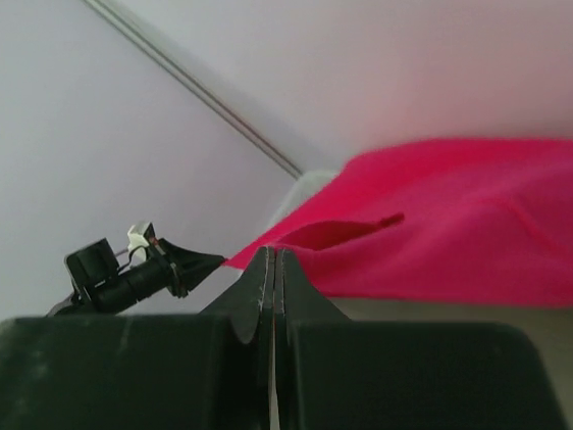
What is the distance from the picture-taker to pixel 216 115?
99.4cm

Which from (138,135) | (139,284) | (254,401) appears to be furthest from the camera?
(138,135)

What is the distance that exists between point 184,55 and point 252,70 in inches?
7.65

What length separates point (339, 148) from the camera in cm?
89.5

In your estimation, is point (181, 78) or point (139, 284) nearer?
point (139, 284)

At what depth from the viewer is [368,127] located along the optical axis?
0.762 metres

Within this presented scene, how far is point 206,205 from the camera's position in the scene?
1001 millimetres

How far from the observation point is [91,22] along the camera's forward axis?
0.842m

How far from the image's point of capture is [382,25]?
0.532 m

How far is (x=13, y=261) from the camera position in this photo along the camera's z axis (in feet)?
2.623

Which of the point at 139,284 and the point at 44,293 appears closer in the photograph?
the point at 139,284

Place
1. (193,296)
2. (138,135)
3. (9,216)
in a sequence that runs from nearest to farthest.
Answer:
(9,216) → (138,135) → (193,296)

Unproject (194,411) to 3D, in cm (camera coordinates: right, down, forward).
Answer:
(-0.8, 1.6, 3.3)

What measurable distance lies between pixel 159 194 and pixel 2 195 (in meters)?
0.309

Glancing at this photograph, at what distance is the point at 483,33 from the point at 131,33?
73.1 centimetres

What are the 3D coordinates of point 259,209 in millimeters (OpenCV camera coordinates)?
(-73, -14, 1074)

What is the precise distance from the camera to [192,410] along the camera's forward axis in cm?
3.3

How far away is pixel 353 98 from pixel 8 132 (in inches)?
26.81

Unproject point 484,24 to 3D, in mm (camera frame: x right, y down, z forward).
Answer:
(231, -222, 455)

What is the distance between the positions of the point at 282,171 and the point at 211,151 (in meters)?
0.209

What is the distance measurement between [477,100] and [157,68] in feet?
2.283

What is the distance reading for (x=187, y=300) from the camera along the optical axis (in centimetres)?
98.6

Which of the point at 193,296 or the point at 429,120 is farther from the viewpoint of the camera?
the point at 193,296
